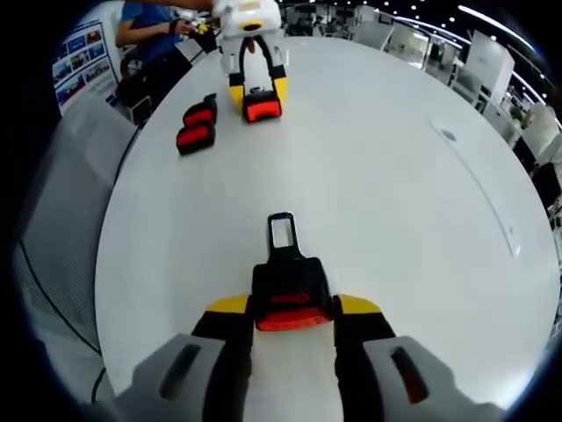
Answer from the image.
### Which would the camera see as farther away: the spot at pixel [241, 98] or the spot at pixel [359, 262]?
Probably the spot at pixel [241, 98].

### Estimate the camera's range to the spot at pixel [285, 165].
Somewhere near 0.193 m.

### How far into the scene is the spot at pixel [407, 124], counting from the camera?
The depth is 0.240 m.

